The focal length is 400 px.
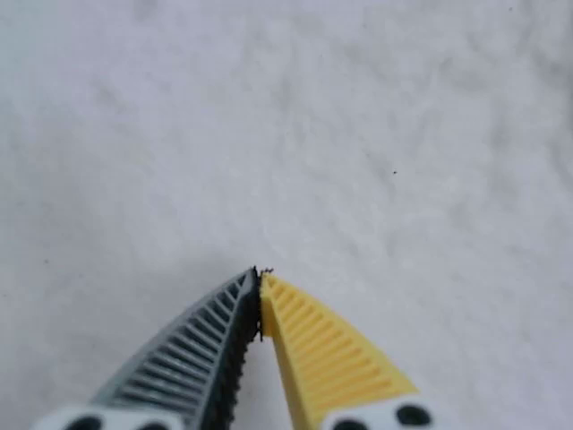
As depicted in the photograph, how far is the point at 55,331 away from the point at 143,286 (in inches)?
1.52

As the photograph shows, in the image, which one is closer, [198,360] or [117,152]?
[198,360]

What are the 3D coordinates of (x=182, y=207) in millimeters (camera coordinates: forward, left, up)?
(162, 42, 3)

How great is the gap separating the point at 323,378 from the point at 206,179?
9.9cm

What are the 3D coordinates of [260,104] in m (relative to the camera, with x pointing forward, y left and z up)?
(0.167, 0.010, 0.046)

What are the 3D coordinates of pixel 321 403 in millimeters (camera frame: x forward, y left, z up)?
(82, -7, -38)

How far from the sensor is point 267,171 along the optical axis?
16.3 centimetres

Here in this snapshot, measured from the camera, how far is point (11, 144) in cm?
16.5

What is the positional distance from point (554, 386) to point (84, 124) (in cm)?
20.7

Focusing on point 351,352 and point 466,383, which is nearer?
point 351,352

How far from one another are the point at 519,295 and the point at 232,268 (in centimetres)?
10.9

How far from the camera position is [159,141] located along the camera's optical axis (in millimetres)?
167

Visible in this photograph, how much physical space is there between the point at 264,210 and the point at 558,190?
0.372 ft

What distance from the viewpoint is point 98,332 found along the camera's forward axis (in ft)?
0.515

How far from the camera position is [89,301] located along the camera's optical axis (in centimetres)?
15.9

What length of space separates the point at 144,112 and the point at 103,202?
1.60 inches

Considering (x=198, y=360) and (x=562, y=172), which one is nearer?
(x=198, y=360)

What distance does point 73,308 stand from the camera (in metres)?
0.159

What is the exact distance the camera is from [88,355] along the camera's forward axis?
156 millimetres

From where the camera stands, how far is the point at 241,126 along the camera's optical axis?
166 millimetres

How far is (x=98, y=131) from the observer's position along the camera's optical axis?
0.546 ft
